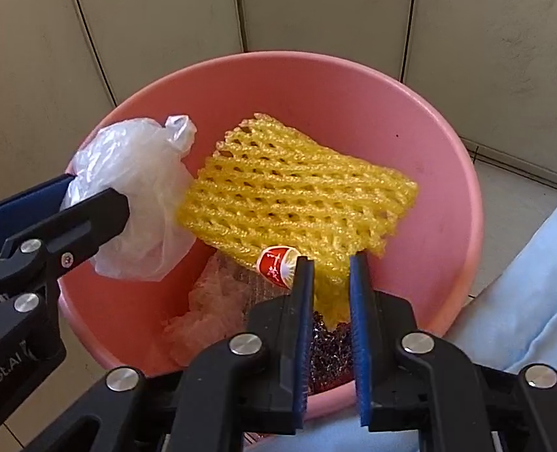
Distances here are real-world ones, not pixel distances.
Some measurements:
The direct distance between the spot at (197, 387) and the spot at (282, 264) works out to 6.7 centimeters.
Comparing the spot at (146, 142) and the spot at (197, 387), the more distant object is the spot at (146, 142).
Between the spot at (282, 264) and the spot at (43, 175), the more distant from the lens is the spot at (43, 175).
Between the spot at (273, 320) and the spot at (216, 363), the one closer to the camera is the spot at (216, 363).
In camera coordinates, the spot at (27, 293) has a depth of 8.8 centimeters.
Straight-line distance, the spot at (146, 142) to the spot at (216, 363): 9.5 centimeters.
